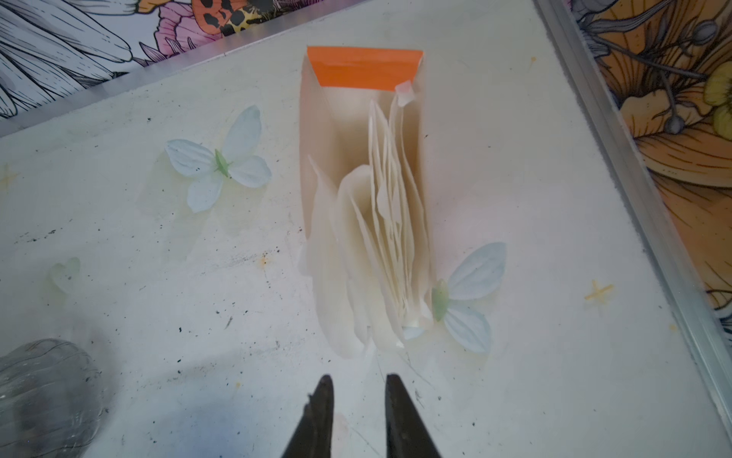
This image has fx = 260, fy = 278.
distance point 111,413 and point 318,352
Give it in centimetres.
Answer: 20.0 centimetres.
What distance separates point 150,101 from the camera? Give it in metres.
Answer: 0.278 metres.
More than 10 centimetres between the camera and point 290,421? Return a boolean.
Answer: True
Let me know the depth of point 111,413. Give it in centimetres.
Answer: 23.3 centimetres.
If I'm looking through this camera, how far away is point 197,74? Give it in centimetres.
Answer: 27.7 centimetres.
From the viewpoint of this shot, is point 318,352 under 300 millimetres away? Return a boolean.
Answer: True
